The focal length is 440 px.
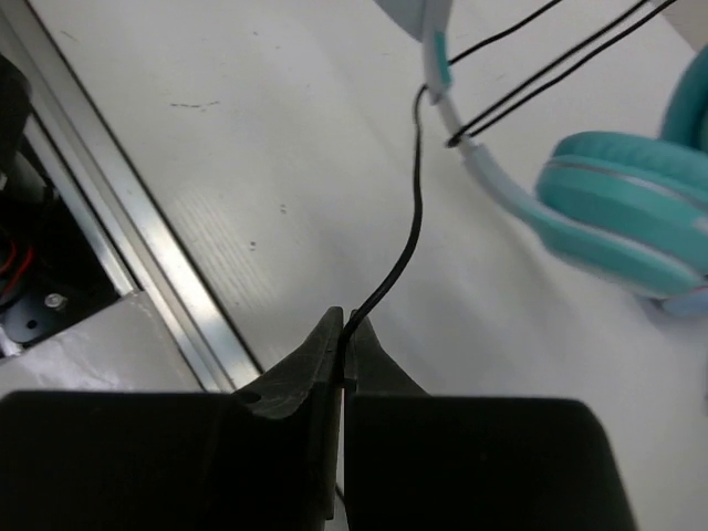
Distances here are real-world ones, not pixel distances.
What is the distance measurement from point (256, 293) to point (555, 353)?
0.868 feet

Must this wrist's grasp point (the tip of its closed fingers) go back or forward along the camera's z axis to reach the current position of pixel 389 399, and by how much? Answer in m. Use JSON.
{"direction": "back", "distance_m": 0.116}

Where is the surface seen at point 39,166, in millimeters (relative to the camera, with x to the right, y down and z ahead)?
(-250, -74, 331)

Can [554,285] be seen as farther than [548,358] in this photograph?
Yes

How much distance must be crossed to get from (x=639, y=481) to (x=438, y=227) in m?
0.28

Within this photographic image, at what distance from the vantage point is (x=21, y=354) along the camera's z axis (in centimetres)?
28.1

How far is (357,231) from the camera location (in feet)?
1.24

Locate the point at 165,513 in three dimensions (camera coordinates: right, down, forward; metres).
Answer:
(-0.013, 0.017, 0.028)

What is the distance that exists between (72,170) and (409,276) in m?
0.28

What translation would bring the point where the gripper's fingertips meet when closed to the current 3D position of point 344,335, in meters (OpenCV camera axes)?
(0.001, 0.000, -0.035)

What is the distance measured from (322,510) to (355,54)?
1.460 ft

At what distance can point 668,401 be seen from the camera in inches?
15.56

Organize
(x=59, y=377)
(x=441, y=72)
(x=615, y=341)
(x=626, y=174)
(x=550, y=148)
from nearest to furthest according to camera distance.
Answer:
1. (x=626, y=174)
2. (x=441, y=72)
3. (x=59, y=377)
4. (x=615, y=341)
5. (x=550, y=148)

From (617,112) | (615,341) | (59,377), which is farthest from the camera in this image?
(617,112)

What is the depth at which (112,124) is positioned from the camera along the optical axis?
1.165 feet

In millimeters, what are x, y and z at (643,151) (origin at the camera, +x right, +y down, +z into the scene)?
(111, -44, 171)

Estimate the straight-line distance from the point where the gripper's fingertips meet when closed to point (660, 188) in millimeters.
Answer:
131

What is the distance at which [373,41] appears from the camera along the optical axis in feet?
1.48

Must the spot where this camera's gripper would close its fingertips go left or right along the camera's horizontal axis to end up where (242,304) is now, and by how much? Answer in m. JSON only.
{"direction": "left", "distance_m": 0.087}

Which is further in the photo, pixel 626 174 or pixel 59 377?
pixel 59 377

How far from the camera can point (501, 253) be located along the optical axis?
15.92 inches

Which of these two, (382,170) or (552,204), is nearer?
(552,204)

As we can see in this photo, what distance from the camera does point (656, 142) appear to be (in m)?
0.17

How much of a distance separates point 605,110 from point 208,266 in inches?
18.62

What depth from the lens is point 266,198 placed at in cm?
36.7

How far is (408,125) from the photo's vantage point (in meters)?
0.43

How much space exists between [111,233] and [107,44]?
7.03 inches
